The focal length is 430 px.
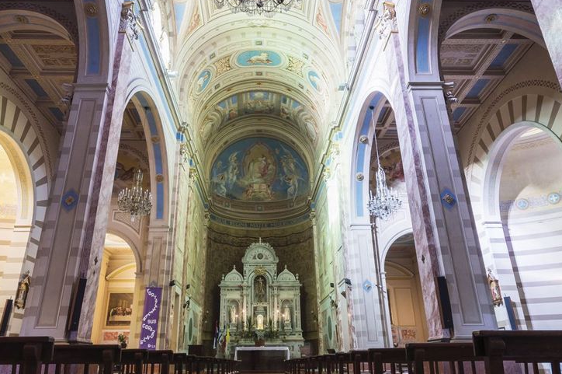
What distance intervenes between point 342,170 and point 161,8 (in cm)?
709

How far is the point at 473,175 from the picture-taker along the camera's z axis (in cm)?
1185

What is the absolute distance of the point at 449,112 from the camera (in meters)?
7.27

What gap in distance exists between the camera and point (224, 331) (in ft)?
63.3

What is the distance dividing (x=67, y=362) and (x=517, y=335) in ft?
7.58

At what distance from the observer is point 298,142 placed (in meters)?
21.2

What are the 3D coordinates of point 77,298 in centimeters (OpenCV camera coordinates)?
(-275, 149, 573)

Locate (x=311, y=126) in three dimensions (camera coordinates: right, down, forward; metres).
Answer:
(1.31, -2.70, 18.77)

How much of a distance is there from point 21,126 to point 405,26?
9697mm

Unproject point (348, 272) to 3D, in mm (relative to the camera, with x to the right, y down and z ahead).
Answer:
(1928, 2434, 12641)

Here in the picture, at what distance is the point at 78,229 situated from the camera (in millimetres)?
6041

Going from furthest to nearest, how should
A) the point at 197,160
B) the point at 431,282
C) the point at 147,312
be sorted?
the point at 197,160 > the point at 147,312 > the point at 431,282

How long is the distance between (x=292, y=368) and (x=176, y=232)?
200 inches

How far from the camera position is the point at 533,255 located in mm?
12972

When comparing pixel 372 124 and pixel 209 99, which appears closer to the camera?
pixel 372 124

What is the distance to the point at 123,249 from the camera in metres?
18.7

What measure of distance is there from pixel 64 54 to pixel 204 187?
32.8 feet

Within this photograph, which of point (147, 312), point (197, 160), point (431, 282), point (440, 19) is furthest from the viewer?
point (197, 160)

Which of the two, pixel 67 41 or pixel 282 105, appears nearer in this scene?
pixel 67 41

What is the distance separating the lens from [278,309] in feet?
65.3

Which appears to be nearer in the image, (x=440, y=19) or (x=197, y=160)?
(x=440, y=19)

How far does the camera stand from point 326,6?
40.8ft

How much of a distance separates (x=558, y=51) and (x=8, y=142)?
39.5ft
